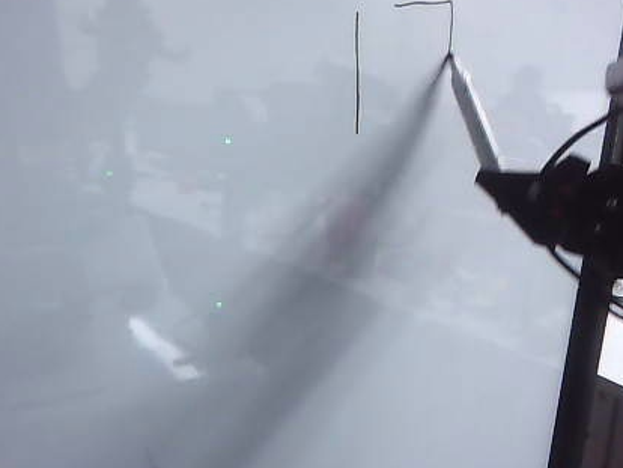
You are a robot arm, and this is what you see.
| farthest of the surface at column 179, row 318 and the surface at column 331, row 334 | the surface at column 331, row 334 |
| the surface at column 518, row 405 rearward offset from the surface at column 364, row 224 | 0.171 meters |
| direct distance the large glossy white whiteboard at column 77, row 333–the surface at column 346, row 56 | 0.261 meters |
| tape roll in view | NO |
